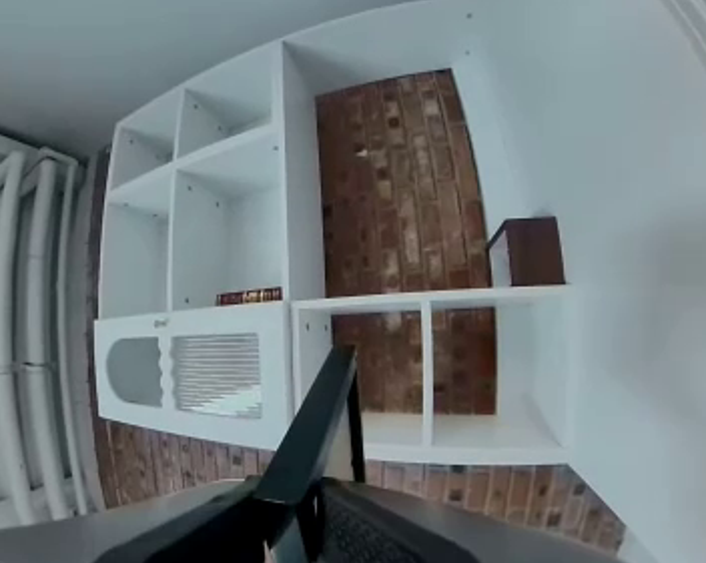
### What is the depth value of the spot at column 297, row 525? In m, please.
Around 0.077 meters.

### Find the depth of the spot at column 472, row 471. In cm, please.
Around 72.2 centimeters.

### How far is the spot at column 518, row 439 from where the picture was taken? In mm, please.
Around 485 millimeters.

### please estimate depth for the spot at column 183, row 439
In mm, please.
Around 895 millimeters.

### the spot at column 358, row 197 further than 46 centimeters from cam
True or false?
True.

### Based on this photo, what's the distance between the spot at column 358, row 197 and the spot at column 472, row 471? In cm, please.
Around 83.4 centimeters.

